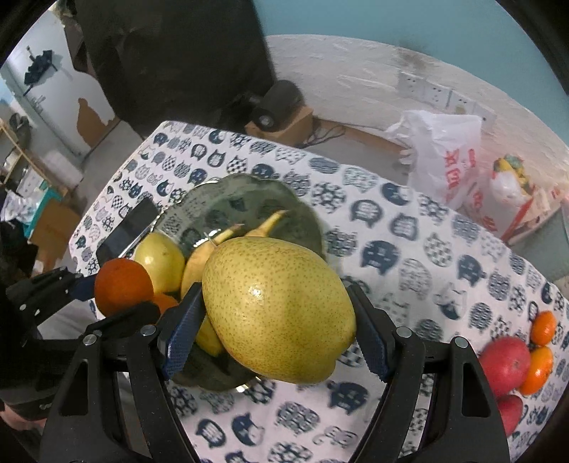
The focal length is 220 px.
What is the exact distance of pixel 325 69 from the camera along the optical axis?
605 mm

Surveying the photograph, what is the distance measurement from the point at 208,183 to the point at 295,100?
662 millimetres

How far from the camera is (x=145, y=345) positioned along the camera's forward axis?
2.47 inches

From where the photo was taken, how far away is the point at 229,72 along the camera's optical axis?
23.43 inches

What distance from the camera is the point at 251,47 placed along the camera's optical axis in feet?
1.92

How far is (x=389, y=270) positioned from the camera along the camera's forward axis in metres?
0.19

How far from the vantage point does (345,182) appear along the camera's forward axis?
25.4 centimetres

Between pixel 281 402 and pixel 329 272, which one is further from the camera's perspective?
pixel 281 402

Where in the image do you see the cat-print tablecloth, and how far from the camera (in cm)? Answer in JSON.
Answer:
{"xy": [409, 249], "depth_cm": 19.2}

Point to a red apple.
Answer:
[504,364]

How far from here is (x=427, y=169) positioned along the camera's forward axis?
0.48m

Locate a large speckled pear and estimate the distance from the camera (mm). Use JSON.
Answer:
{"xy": [281, 313], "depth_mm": 78}

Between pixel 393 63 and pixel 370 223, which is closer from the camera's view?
pixel 370 223

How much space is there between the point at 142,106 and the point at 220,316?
29.37 inches

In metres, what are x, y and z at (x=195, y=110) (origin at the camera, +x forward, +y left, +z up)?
(0.599, 0.257, 0.384)

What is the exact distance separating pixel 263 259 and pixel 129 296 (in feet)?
0.31

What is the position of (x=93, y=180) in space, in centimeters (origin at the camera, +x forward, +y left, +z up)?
(131.6, 149.5, 40.9)

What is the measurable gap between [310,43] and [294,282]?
0.80m

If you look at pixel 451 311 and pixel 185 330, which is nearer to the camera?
pixel 185 330

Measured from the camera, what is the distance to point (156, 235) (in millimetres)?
237
